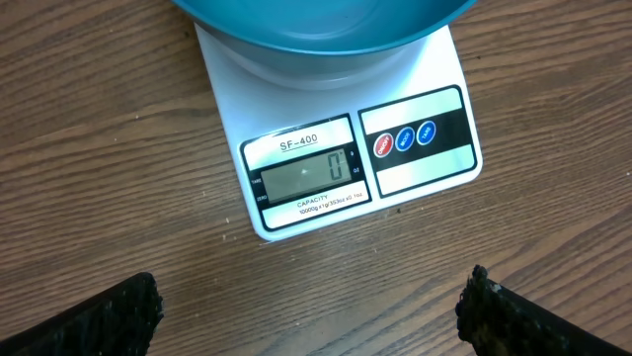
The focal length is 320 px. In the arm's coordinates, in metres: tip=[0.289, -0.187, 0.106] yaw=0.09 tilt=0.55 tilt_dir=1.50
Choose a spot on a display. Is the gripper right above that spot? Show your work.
Display: pixel (319, 172)
Where the gripper would land: (298, 245)
Gap right in the image ≈ 0.011 m
Gap up in the image ≈ 0.045 m
Image right, in the arm's axes = (cos(yaw), sin(yaw)) = (cos(0.09), sin(0.09)) = (0.996, 0.090)
Image up, in the arm's axes = (-sin(yaw), cos(yaw)) = (-0.090, 0.996)
Move = gap right × image right + gap up × image up = 0.011 × (0.996, 0.090) + 0.045 × (-0.090, 0.996) = (0.007, 0.046) m
New position = tip + move = (0.289, -0.187) + (0.007, 0.046) = (0.296, -0.141) m
Distance to move = √(0.007² + 0.046²) = 0.047 m
Lined up (within 0.02 m)? 0.047 ≥ 0.02, so no
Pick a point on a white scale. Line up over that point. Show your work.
White scale: pixel (348, 149)
Where the gripper would land: (298, 245)
Gap right in the image ≈ 0.028 m
Gap up in the image ≈ 0.060 m
Image right, in the arm's axes = (cos(yaw), sin(yaw)) = (cos(0.09), sin(0.09)) = (0.996, 0.090)
Image up, in the arm's axes = (-sin(yaw), cos(yaw)) = (-0.090, 0.996)
Move = gap right × image right + gap up × image up = 0.028 × (0.996, 0.090) + 0.060 × (-0.090, 0.996) = (0.022, 0.062) m
New position = tip + move = (0.289, -0.187) + (0.022, 0.062) = (0.311, -0.125) m
Distance to move = √(0.022² + 0.062²) = 0.066 m
Lined up to begin with (within 0.02 m)? 0.066 ≥ 0.02, so no
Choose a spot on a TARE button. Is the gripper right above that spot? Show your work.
TARE button: pixel (405, 139)
Where the gripper would land: (298, 245)
Gap right in the image ≈ 0.065 m
Gap up in the image ≈ 0.066 m
Image right, in the arm's axes = (cos(yaw), sin(yaw)) = (cos(0.09), sin(0.09)) = (0.996, 0.090)
Image up, in the arm's axes = (-sin(yaw), cos(yaw)) = (-0.090, 0.996)
Move = gap right × image right + gap up × image up = 0.065 × (0.996, 0.090) + 0.066 × (-0.090, 0.996) = (0.059, 0.072) m
New position = tip + move = (0.289, -0.187) + (0.059, 0.072) = (0.348, -0.115) m
Distance to move = √(0.059² + 0.072²) = 0.093 m
Lined up (within 0.02 m)? 0.093 ≥ 0.02, so no
